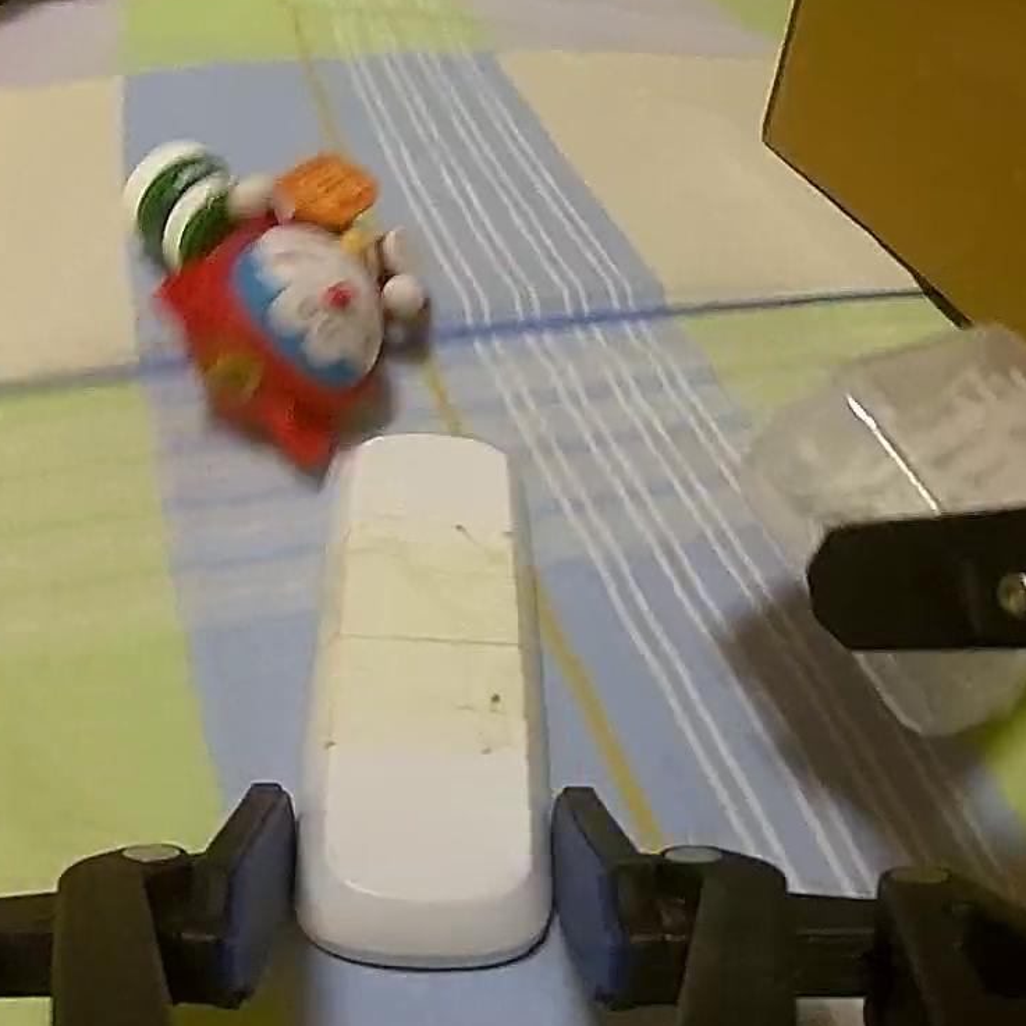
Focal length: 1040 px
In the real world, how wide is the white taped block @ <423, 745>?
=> About 3.6 cm.
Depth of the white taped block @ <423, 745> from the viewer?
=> About 15.8 cm.
